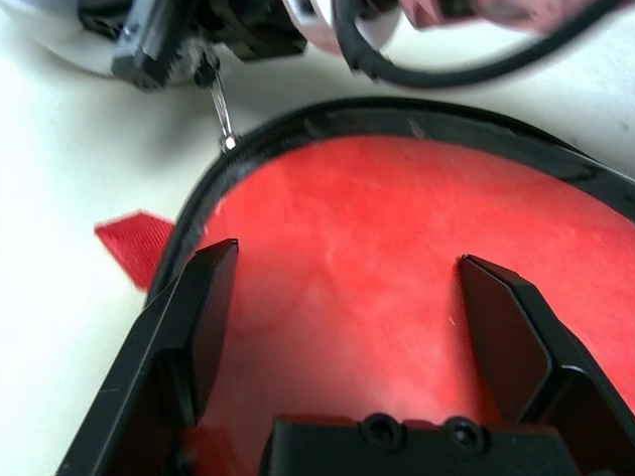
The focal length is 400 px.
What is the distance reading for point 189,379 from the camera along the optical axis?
0.08m

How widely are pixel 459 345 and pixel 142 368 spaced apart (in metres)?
0.09

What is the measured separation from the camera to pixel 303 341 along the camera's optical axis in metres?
0.12

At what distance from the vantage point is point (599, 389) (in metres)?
0.07

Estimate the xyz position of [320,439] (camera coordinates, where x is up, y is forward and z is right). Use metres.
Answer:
(-0.030, 0.058, 0.000)

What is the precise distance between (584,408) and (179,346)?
0.08m

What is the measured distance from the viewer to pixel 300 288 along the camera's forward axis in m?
0.12

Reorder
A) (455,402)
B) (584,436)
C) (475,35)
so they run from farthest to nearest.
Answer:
(475,35) → (455,402) → (584,436)

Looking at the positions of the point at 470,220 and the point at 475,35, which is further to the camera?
the point at 475,35

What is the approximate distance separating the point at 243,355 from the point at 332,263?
39mm

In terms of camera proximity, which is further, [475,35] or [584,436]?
[475,35]

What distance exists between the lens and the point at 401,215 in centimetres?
13.5

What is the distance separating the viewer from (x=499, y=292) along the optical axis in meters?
0.10

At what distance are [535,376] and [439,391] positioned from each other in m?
0.03

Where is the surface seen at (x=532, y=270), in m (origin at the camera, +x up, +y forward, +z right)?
(-0.010, 0.128, 0.070)

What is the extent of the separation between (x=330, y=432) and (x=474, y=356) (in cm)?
7.1

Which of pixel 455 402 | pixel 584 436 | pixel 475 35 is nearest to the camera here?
pixel 584 436

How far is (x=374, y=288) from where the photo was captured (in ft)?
0.40

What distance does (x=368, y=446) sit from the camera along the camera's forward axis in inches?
2.26

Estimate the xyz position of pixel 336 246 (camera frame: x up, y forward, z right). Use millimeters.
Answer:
(-3, 129, 6)

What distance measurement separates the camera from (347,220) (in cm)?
13.3

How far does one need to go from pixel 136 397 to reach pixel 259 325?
0.05 meters
